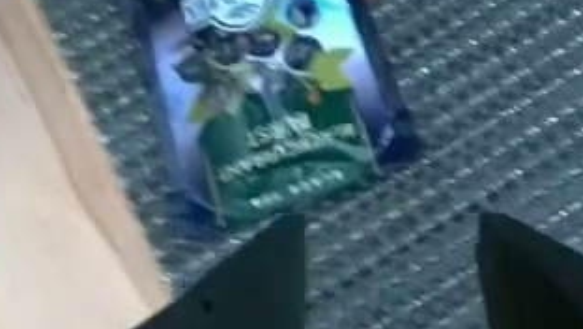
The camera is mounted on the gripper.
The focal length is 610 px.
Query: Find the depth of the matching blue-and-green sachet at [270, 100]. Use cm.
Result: 16.4
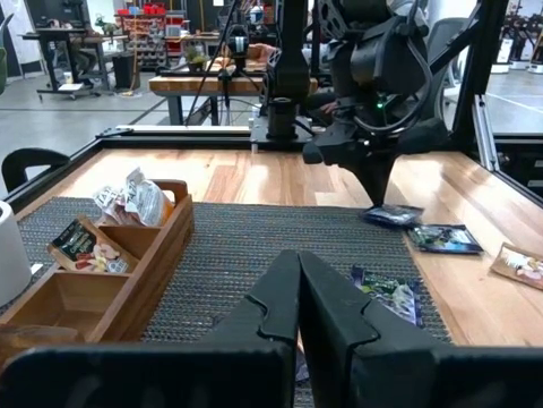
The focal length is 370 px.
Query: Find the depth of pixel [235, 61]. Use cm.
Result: 168.3
